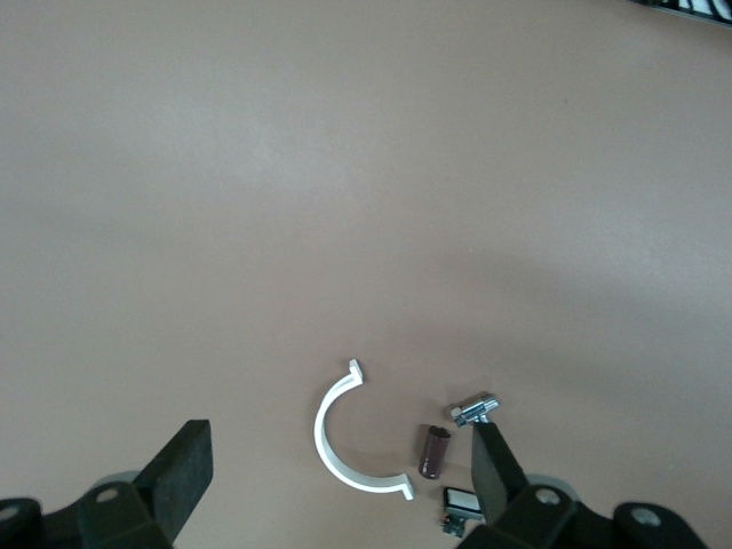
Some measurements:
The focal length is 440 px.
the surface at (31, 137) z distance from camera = 557 mm.
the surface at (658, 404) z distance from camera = 562 mm.
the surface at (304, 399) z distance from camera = 590 mm.
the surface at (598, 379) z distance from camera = 561 mm.
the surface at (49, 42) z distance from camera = 538 mm.
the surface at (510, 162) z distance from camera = 527 mm.
